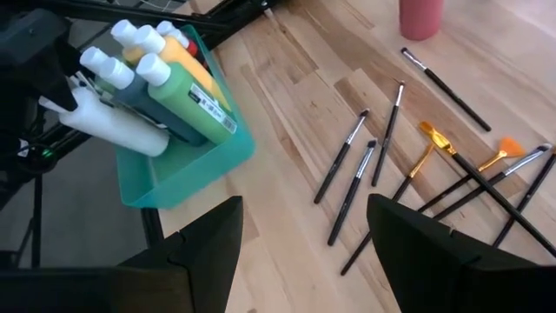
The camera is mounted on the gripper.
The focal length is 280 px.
Q1. Suppose the picture is shown in a mirror. Does the red bottle at (418, 33) then appear on the left?
A1. yes

Q2. Coming at the red bottle at (418, 33) from the side nearest the gripper: is that from the right or left in the image?
A2. left

